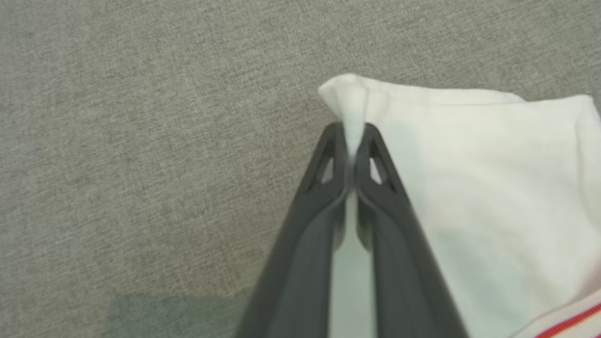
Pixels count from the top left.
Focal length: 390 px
Report the depth value at the white sleeve seen at column 504, row 173. Tell me briefly.
12.7 centimeters.
How far does the camera sit from the point at column 161, row 39? Tell me briefly.
About 15.7 centimeters from the camera.
How far back from the lens is the point at column 203, row 110? Tell me briefly.
Maybe 15.1 centimeters.
I'd like the distance from the camera to the point at column 391, row 199. Answer in a sentence.
It's roughly 7.7 centimeters from the lens.
Based on this photo, what's the distance between the white sleeve seen at column 504, row 173 and the point at column 72, row 303? Tell me briefly.
roughly 15.9 centimeters
